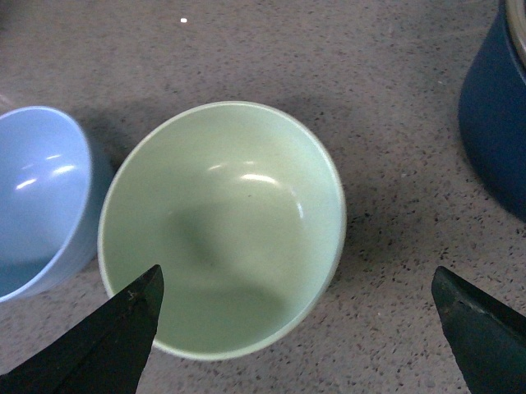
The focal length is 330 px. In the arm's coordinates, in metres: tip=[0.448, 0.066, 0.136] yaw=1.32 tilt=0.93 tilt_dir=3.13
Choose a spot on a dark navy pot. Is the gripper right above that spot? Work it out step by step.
Dark navy pot: at (491, 107)
Spot straight below the gripper: (313, 289)
Error right in the image ≈ 0.085 m
Error up in the image ≈ 0.082 m
Image right, in the arm's axes = (cos(yaw), sin(yaw)) = (cos(1.32), sin(1.32)) = (0.248, 0.969)
Image up, in the arm's axes = (-sin(yaw), cos(yaw)) = (-0.969, 0.248)
Move = error right × image right + error up × image up = 0.085 × (0.248, 0.969) + 0.082 × (-0.969, 0.248) = (-0.058, 0.103) m
Goal = tip + move = (0.448, 0.066) + (-0.058, 0.103) = (0.390, 0.169) m
Length of the move = √((-0.058)² + 0.103²) = 0.118 m
Lined up (within 0.02 m)? 0.118 ≥ 0.02, so no
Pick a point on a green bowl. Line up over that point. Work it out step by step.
Green bowl: at (227, 197)
Spot straight below the gripper: (313, 289)
Error right in the image ≈ -0.062 m
Error up in the image ≈ 0.066 m
Image right, in the arm's axes = (cos(yaw), sin(yaw)) = (cos(1.32), sin(1.32)) = (0.248, 0.969)
Image up, in the arm's axes = (-sin(yaw), cos(yaw)) = (-0.969, 0.248)
Move = error right × image right + error up × image up = -0.062 × (0.248, 0.969) + 0.066 × (-0.969, 0.248) = (-0.079, -0.044) m
Goal = tip + move = (0.448, 0.066) + (-0.079, -0.044) = (0.369, 0.022) m
Length of the move = √((-0.079)² + (-0.044)²) = 0.090 m
Already lined up (within 0.02 m)? 0.090 ≥ 0.02, so no
